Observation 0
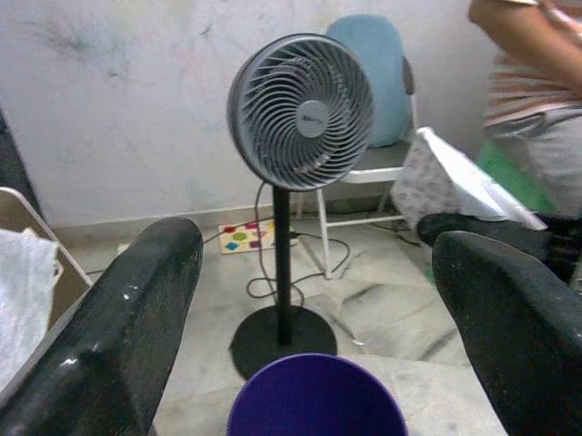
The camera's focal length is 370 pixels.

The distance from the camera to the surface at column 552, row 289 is 6.6 cm.
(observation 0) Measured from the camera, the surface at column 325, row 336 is 101.0 cm away.
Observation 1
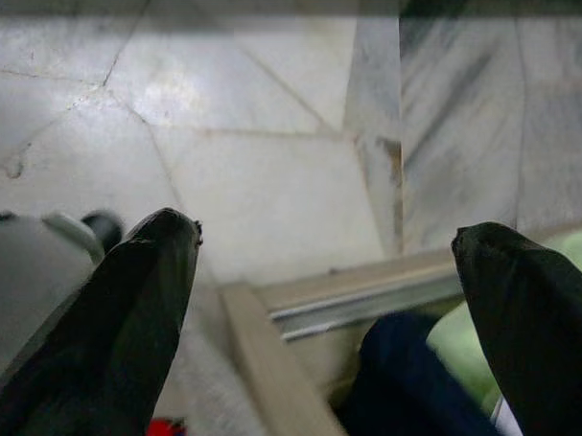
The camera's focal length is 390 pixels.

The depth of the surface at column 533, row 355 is 7.0 cm.
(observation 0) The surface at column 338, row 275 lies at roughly 125.2 cm from the camera.
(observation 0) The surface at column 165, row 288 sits 7.2 cm from the camera.
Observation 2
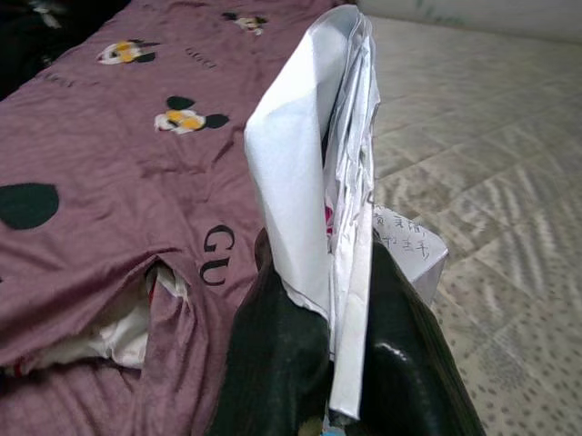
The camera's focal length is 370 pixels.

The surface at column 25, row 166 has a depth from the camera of 56.0 cm.
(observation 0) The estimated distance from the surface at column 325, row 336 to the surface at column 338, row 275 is 28.2 cm.
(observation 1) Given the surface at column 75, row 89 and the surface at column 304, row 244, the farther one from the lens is the surface at column 304, row 244.
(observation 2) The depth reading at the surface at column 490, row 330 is 43.5 cm.
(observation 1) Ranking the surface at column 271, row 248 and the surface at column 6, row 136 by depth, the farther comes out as the surface at column 271, row 248.
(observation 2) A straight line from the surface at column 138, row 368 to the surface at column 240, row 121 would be 45.1 cm long.
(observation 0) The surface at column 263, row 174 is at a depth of 61.6 cm.
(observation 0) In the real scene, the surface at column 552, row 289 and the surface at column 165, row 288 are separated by 7.1 cm, point to point.
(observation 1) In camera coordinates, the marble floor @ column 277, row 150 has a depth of 64.6 cm.
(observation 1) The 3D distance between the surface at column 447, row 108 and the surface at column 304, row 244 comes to 38.5 cm.
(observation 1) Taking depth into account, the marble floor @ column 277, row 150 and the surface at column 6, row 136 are 37.7 cm apart.
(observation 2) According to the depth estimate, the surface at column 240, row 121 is 66.6 cm from the camera.
